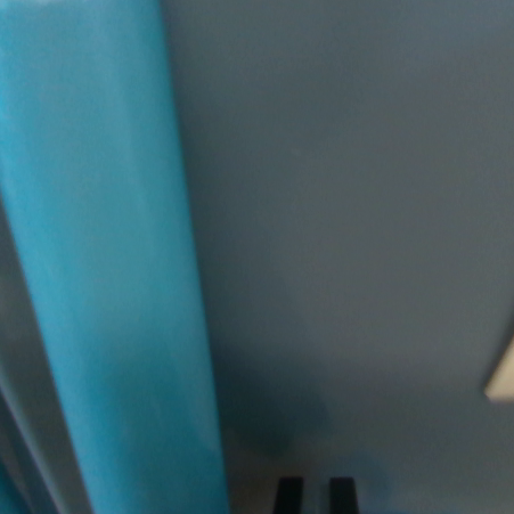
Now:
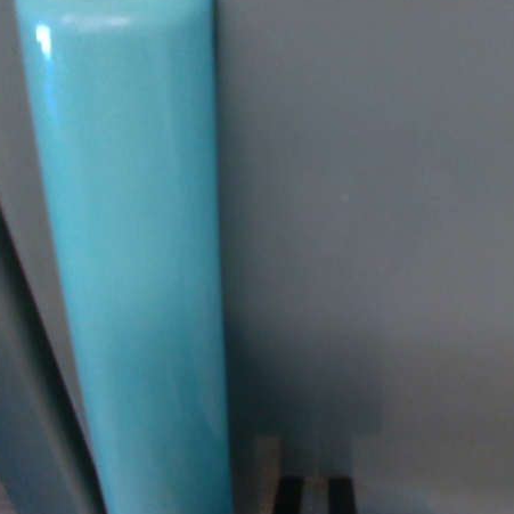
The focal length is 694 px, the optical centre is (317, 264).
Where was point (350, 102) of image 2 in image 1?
out of view
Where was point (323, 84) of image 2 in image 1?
out of view
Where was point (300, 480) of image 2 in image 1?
on the gripper
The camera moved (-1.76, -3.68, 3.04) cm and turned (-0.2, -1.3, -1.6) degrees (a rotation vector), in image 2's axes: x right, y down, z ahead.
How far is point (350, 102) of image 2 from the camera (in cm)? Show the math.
In image 1: out of view, so can't triangulate
Estimated depth ≈ 9.3 cm
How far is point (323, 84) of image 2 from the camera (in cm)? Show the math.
In image 1: out of view, so can't triangulate
Estimated depth ≈ 9.2 cm
